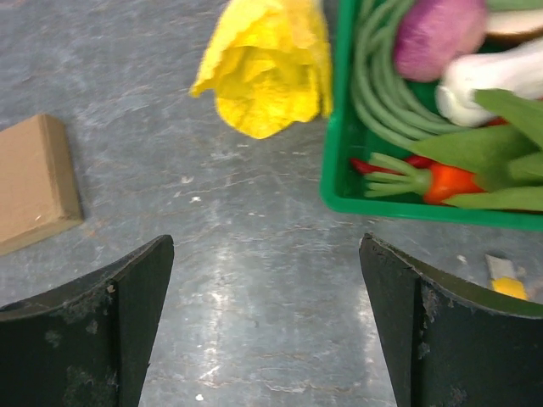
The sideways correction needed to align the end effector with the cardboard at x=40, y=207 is 24.7 centimetres to the left.
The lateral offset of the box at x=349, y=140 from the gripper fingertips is 8.0 centimetres to the right.
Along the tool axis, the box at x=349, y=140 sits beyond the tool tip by 16.3 centimetres.
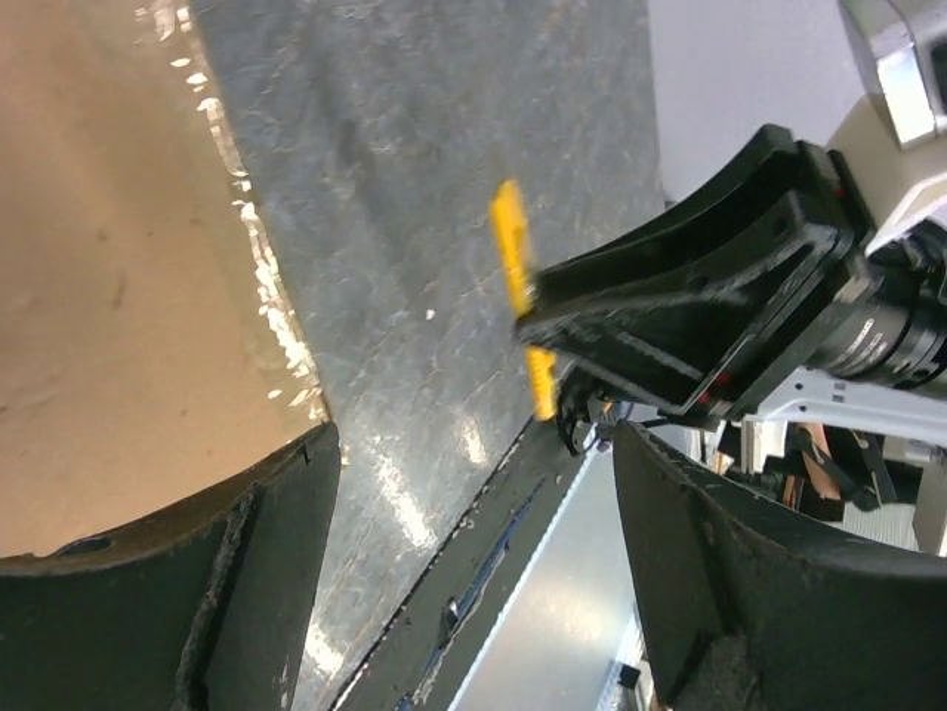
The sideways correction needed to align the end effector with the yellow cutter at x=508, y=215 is 1.3 centimetres to the right.
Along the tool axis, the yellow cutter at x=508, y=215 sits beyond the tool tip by 10.2 centimetres.
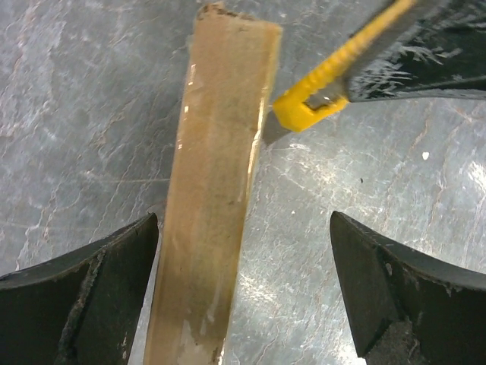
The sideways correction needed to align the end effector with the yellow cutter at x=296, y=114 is 2.5 centimetres to the right.
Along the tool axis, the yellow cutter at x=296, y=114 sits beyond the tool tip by 3.2 centimetres.
